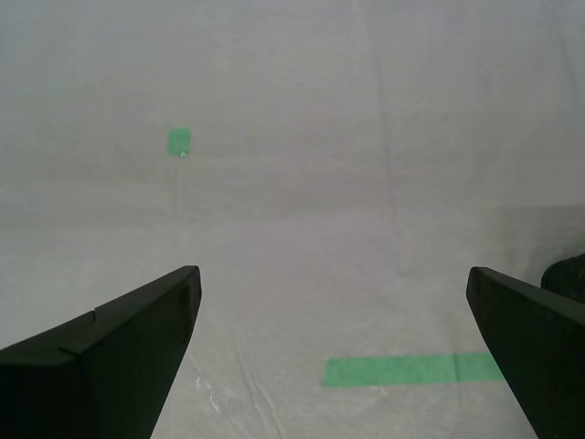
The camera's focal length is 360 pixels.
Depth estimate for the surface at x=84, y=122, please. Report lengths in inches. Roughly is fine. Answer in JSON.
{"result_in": 12}
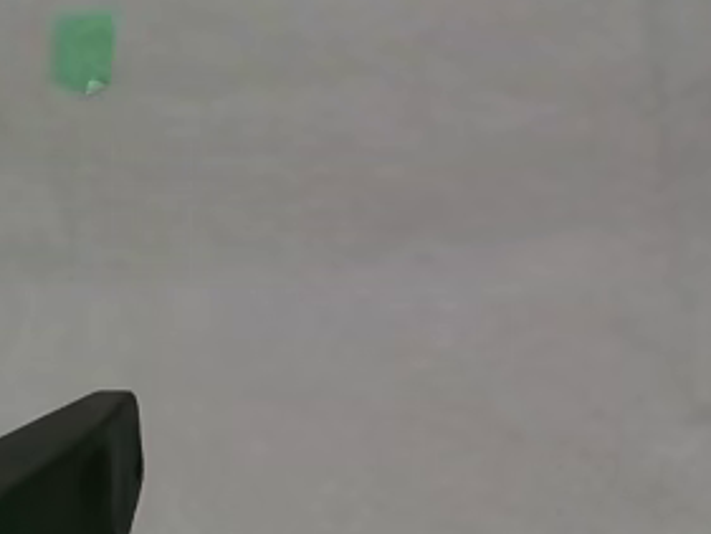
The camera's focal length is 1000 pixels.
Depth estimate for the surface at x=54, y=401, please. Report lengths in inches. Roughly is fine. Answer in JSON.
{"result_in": 11}
